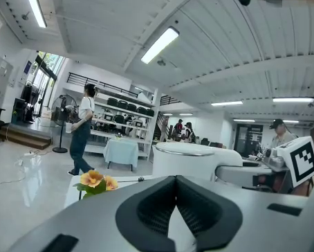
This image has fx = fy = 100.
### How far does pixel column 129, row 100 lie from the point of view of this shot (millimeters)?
It's roughly 3351 mm from the lens.

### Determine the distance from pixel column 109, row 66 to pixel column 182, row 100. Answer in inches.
About 121.0 in, straight-line.

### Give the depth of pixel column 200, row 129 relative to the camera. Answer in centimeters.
The depth is 496.3 cm.

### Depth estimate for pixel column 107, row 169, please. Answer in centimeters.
Maybe 211.4 cm.

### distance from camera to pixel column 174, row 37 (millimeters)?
Around 1312 mm.

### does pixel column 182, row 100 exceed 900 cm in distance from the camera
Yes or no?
no

